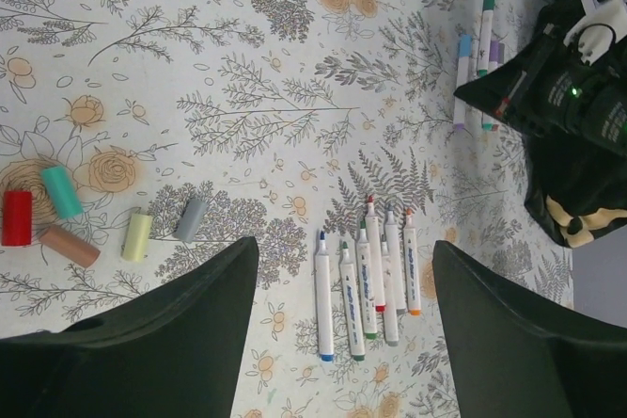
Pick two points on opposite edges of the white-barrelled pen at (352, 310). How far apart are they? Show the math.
Actual span ≈ 11.0 cm
Opposite edges: (344, 242), (358, 360)
Apparent span = sqrt((358 - 344)^2 + (360 - 242)^2) = 119 px
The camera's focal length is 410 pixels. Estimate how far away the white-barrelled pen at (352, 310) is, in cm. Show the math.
Depth = focal length * actual span / apparent span = 410 * 11.0 / 119 = 37.9 cm
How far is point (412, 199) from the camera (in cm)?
43.6
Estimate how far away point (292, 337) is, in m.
0.337
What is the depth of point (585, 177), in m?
0.534
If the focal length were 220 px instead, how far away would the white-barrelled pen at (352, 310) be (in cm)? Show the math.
Depth = focal length * actual span / apparent span = 220 * 11.0 / 119 = 20.3 cm
